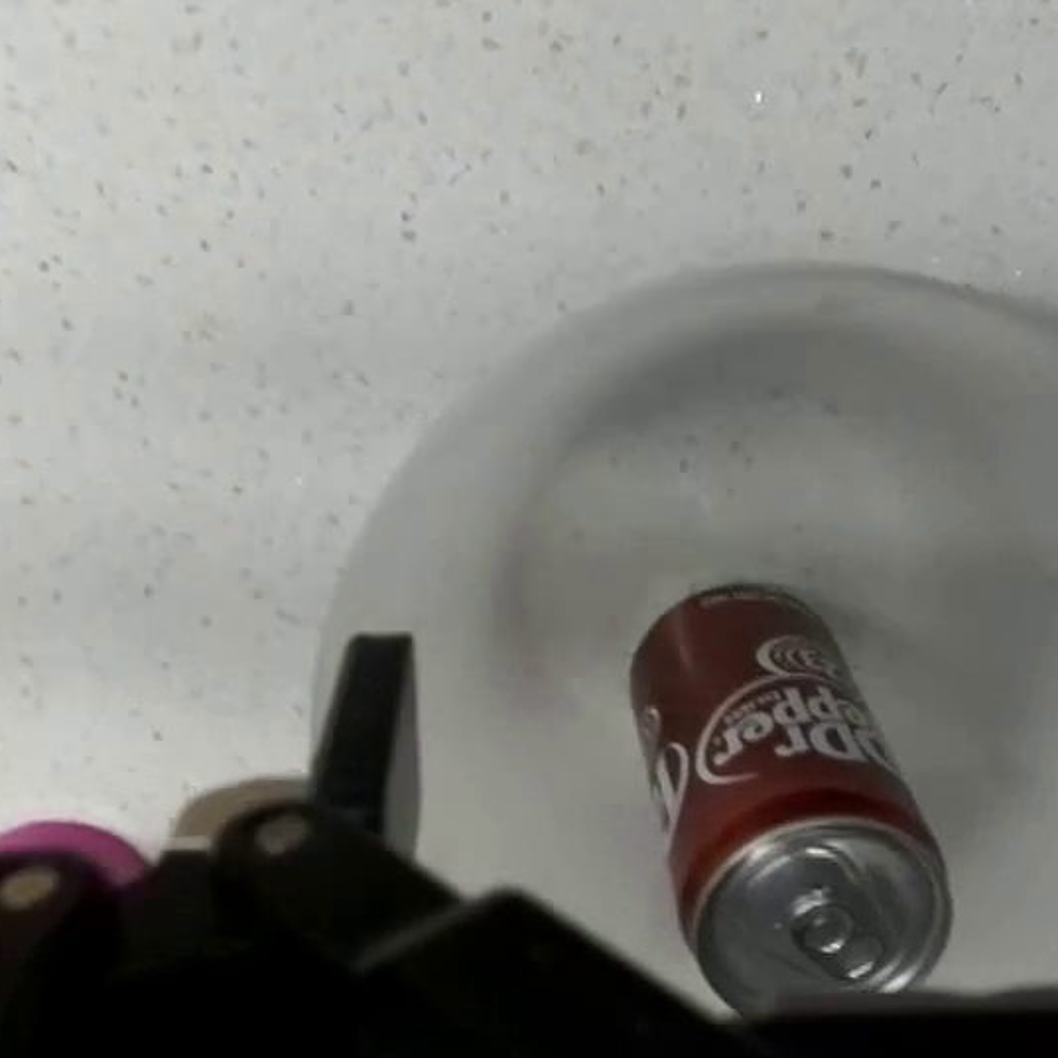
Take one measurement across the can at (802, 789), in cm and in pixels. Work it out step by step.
Real size ~ 5.0 cm
Edges: (662, 819), (899, 769)
Apparent size = sqrt((899 - 662)**2 + (819 - 769)**2) = 242 px
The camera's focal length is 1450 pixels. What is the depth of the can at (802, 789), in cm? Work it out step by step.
Depth = focal length * real size / apparent size = 1450 * 5.0 / 242 = 30.0 cm
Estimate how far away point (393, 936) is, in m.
0.099
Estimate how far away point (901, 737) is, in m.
0.397
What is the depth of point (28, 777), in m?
0.393
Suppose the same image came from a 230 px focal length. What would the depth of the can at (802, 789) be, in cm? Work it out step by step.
Depth = focal length * real size / apparent size = 230 * 5.0 / 242 = 4.8 cm
